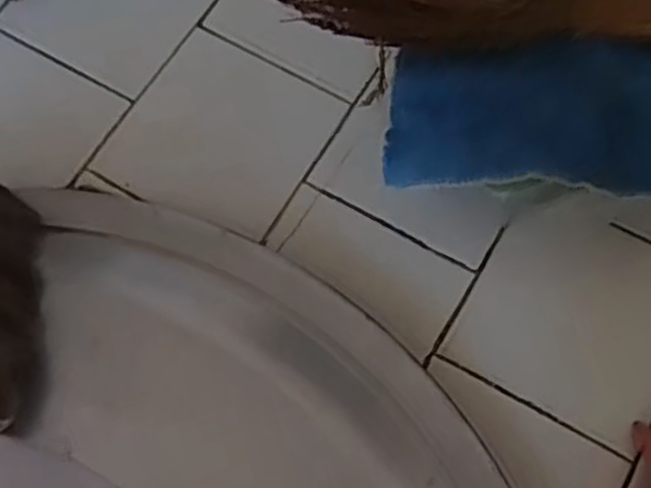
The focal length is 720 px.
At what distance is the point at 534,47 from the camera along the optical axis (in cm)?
46.4

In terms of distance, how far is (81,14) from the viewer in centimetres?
64.1

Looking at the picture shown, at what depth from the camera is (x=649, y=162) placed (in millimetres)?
445

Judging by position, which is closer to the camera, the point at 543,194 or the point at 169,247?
the point at 543,194

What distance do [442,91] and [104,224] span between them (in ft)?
0.845

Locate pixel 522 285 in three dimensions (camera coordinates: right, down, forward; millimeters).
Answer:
(152, 32, 543)

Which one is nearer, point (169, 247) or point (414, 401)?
point (414, 401)

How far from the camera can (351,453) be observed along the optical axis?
446 millimetres

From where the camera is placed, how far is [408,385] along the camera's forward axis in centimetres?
46.7

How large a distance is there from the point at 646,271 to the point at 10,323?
0.428 m

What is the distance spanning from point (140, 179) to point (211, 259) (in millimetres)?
173

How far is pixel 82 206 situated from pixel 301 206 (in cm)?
16.0

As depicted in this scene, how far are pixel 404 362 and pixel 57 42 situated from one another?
40.7 centimetres

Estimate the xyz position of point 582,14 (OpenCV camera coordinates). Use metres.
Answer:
(0.164, -0.146, 0.452)

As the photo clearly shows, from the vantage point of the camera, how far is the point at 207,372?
0.466m

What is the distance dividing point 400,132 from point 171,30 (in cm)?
28.1

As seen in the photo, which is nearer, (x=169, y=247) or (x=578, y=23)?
(x=578, y=23)

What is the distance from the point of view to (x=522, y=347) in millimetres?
534

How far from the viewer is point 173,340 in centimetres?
47.7

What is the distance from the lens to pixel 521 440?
0.460 meters

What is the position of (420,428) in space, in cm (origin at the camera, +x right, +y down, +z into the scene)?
(6.2, 11.9, 45.4)
